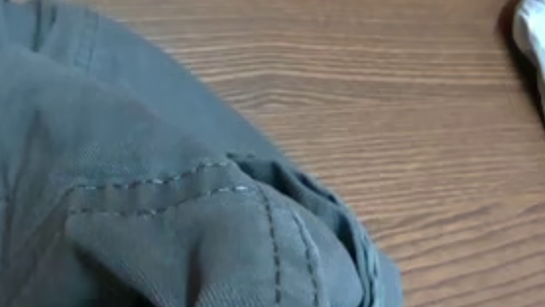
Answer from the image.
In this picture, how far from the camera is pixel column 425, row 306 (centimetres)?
43.1 cm
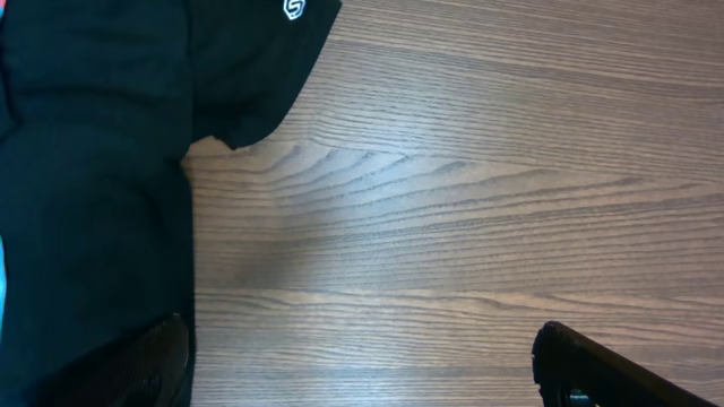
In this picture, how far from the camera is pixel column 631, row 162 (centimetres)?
36.0 cm
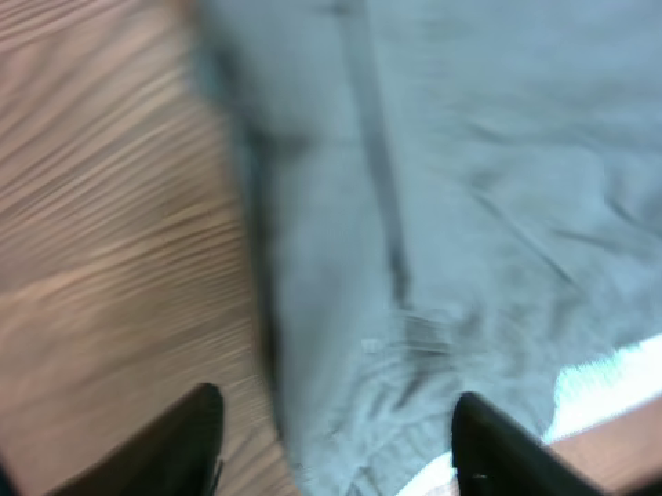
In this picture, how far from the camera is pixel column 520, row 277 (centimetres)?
32.3 cm
